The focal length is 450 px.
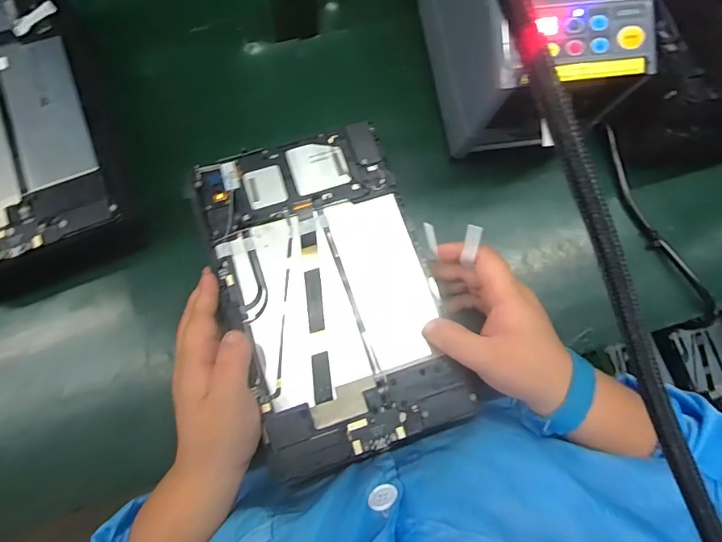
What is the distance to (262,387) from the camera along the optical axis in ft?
1.010

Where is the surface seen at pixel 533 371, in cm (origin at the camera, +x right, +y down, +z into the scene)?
(11.2, 6.6, 29.4)

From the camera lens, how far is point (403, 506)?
266mm

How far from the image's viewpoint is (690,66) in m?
0.346

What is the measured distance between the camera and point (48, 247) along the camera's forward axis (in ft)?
1.041

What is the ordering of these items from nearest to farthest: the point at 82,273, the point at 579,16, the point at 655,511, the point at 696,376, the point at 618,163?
the point at 655,511
the point at 579,16
the point at 82,273
the point at 618,163
the point at 696,376

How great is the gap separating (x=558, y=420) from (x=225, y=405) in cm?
22.0

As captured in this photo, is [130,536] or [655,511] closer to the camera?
[655,511]

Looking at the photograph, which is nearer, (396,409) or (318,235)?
(396,409)

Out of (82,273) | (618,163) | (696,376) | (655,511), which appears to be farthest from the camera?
(696,376)

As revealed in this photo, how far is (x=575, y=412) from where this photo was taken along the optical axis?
0.993ft

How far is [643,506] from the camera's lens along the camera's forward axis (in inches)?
9.33

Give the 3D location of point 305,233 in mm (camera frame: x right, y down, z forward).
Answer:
(-42, -28, 339)

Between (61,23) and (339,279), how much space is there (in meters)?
0.311

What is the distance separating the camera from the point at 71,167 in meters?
0.335

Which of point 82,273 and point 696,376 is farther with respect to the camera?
point 696,376

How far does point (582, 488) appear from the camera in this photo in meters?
0.254

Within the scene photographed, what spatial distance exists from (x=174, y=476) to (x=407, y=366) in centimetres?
17.0

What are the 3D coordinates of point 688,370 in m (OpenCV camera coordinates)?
(0.686, 0.209, 0.945)

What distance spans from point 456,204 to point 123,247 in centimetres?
27.3

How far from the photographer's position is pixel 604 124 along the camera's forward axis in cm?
40.4

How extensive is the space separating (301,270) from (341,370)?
0.257 ft

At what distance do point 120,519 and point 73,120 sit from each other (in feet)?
0.958
